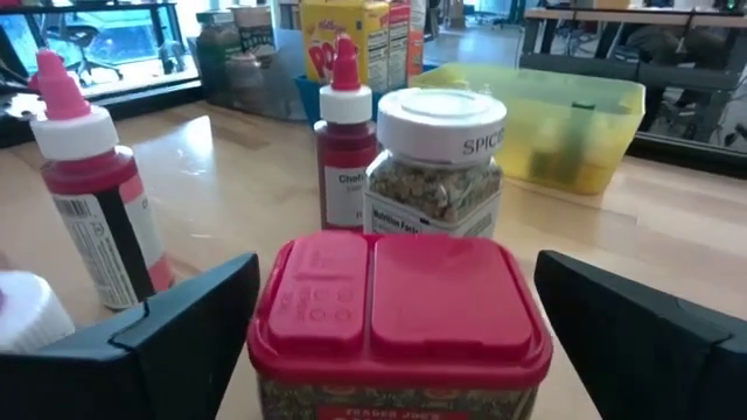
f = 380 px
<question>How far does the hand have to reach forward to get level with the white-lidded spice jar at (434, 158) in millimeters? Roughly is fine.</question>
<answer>23 millimeters forward.</answer>
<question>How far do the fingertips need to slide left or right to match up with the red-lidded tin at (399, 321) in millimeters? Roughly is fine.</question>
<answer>Close to 4 millimeters left.</answer>
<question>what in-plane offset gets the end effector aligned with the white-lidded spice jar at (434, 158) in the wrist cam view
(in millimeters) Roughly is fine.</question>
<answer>Roughly 9 millimeters right and 29 millimeters up.</answer>
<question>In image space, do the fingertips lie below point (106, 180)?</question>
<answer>Yes.</answer>
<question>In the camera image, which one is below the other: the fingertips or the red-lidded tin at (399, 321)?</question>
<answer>In the camera image, the red-lidded tin at (399, 321) is below the fingertips.</answer>
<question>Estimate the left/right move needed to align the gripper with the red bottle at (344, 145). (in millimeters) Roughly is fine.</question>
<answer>It's 25 millimeters left.</answer>
